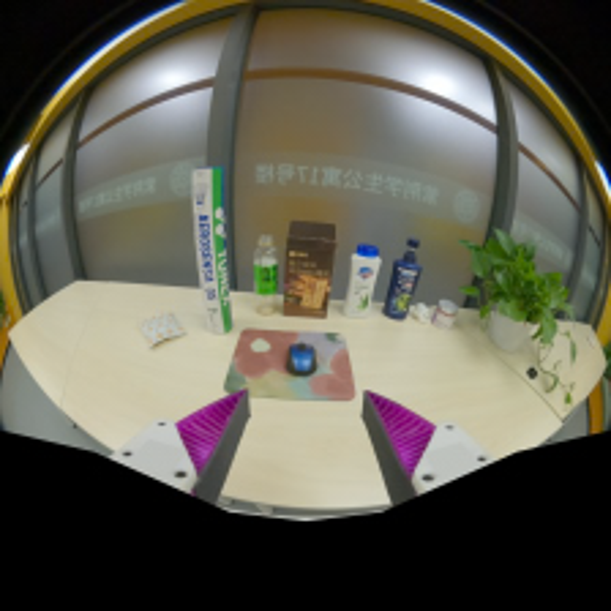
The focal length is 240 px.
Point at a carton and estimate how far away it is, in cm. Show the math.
Location: (309, 246)
Edges: (288, 267), (331, 271)
Span in the image = sqrt((331 - 288)^2 + (271 - 267)^2) = 43 px
Real span ≈ 10.6 cm
Depth = focal length * real span / span in the image = 240 * 10.6 / 43 = 59.2 cm
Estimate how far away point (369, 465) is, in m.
0.305
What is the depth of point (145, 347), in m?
0.487
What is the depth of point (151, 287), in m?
0.746
